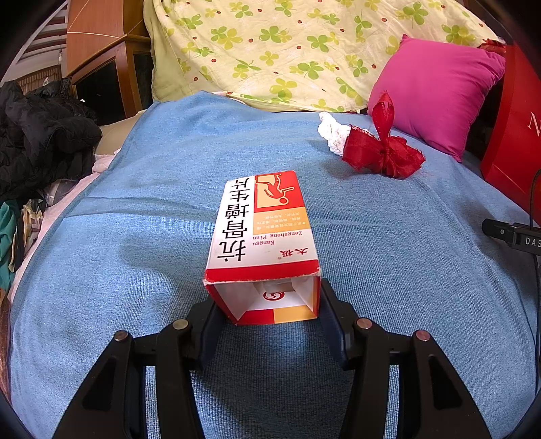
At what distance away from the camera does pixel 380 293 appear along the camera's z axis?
10.9 cm

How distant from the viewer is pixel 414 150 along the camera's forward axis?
20.5 centimetres

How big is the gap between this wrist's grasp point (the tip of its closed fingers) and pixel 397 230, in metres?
0.109

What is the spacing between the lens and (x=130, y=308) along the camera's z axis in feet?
0.351

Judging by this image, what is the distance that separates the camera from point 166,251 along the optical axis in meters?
0.145

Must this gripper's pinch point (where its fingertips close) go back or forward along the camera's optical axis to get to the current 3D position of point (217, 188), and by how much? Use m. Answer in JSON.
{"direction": "forward", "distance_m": 0.082}

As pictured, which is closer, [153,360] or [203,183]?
[153,360]

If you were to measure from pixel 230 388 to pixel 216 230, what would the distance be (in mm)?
79

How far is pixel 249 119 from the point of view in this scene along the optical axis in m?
0.453

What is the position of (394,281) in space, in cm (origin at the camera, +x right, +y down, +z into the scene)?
(7.9, 3.2, 11.3)

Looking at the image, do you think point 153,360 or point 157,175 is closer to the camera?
point 153,360

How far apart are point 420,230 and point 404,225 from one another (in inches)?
0.63

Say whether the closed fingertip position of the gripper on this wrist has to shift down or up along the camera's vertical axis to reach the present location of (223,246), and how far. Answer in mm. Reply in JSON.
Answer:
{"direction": "up", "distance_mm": 28}

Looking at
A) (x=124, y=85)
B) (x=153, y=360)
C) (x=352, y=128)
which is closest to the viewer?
(x=153, y=360)

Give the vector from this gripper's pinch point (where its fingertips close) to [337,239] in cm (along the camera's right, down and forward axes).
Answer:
(4.9, -2.9, 1.5)

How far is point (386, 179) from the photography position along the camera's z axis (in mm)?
200

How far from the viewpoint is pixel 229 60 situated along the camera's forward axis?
1.844ft

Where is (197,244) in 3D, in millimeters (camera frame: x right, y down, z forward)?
(-55, 10, 151)

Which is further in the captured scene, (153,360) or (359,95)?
(359,95)

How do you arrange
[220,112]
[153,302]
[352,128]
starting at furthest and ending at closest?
[220,112]
[352,128]
[153,302]

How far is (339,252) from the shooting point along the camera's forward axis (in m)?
0.136

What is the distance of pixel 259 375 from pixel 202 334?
0.120ft

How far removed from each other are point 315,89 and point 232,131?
465 millimetres

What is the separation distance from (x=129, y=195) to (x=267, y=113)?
1.436ft

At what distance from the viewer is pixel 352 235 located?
147mm

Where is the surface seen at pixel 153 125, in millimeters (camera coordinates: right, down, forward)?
(-285, -257, 398)

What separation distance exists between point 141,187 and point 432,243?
32.3 cm
